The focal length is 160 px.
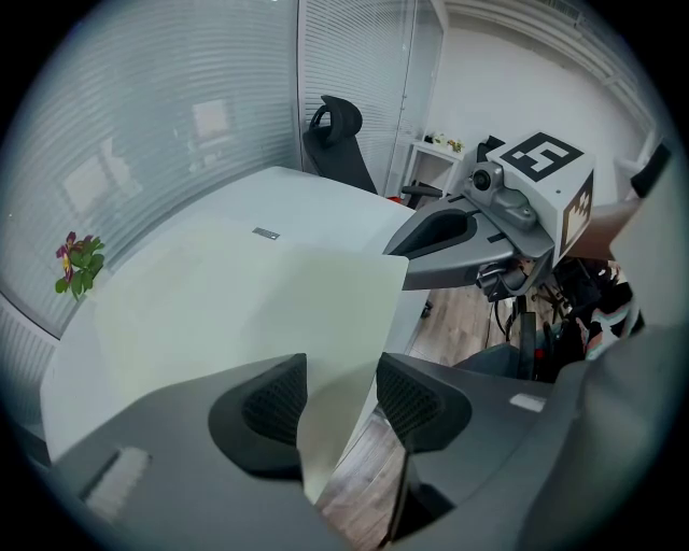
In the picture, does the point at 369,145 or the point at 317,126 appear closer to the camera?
the point at 317,126

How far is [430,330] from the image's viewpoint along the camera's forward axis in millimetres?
958

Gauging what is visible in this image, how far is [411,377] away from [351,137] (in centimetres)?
75.8

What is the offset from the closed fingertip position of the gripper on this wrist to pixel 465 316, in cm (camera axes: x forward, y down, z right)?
(91.2, 26.9, 90.2)

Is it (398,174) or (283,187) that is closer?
(283,187)

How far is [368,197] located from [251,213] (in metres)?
0.270

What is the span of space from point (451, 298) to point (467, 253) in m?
1.277

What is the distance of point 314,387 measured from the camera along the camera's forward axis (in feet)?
0.298

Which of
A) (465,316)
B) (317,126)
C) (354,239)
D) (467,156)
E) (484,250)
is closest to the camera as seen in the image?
(484,250)

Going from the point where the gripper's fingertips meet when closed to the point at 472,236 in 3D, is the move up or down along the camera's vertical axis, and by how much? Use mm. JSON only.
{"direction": "up", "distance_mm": 82}

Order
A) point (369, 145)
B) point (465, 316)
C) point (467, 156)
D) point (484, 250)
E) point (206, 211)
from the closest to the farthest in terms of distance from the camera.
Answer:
1. point (484, 250)
2. point (206, 211)
3. point (369, 145)
4. point (465, 316)
5. point (467, 156)

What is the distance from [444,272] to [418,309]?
0.364 ft

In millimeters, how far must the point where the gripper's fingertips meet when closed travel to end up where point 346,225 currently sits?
233

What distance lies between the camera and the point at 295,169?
1.959 ft

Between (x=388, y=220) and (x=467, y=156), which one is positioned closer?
(x=388, y=220)

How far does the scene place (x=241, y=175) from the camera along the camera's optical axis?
44.0 centimetres

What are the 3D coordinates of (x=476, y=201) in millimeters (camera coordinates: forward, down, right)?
(114, -65, 119)

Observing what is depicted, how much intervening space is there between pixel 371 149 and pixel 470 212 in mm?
1082

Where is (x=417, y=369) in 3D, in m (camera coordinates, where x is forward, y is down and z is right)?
(0.065, 0.044, 0.034)

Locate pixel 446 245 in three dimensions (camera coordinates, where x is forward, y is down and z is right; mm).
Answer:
(106, -20, 75)

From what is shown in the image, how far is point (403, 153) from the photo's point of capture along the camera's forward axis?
1189mm

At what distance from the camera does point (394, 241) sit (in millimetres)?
137

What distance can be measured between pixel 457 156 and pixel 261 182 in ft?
4.920

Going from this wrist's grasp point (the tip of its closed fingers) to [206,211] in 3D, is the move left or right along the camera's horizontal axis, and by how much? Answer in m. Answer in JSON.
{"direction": "left", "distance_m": 0.343}

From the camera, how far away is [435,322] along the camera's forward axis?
99.4 centimetres

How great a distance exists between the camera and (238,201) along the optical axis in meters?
0.334

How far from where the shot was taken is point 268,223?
28.5cm
